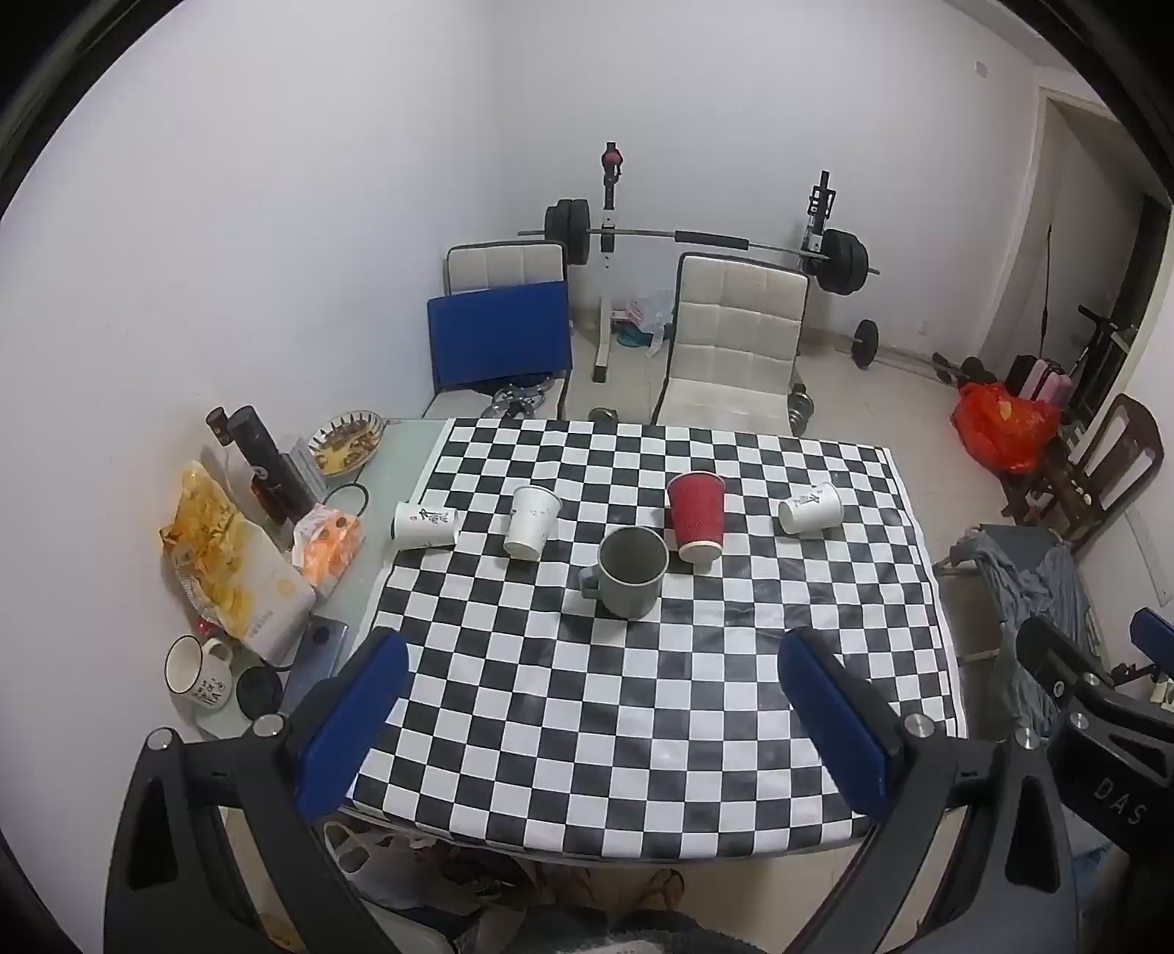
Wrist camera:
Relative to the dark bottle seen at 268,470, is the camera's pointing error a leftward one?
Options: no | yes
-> no
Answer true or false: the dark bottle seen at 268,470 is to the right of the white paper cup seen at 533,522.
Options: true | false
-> false
